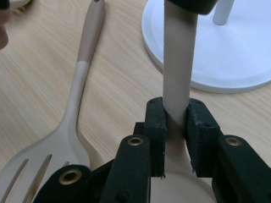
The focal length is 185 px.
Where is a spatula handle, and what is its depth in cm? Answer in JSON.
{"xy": [178, 63], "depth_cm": 8.0}
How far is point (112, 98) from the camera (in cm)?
21.5
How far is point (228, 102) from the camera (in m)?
0.21
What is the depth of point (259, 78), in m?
0.21
